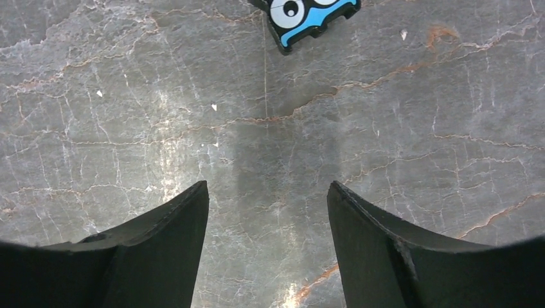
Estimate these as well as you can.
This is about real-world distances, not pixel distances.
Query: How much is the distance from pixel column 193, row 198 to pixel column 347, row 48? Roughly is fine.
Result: around 12 cm
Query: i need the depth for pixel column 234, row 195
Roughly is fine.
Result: around 19 cm
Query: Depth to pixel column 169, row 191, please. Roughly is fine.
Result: around 19 cm
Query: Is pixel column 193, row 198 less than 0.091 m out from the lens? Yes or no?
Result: no
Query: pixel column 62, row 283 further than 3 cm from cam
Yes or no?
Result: yes
